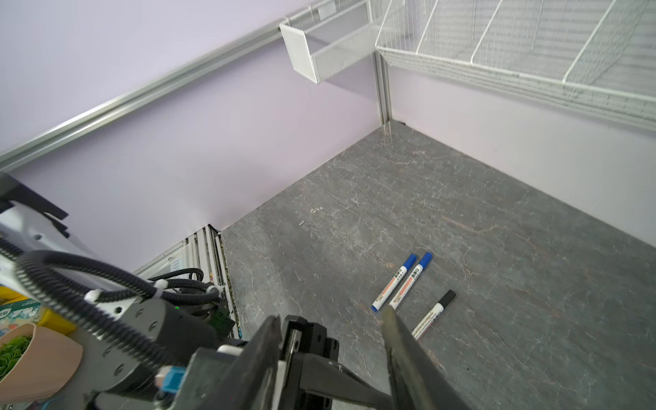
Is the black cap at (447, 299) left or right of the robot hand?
right

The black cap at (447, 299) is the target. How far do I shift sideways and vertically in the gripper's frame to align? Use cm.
21.4 to the right and 25.8 down

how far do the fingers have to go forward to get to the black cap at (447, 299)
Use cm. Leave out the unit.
23.4

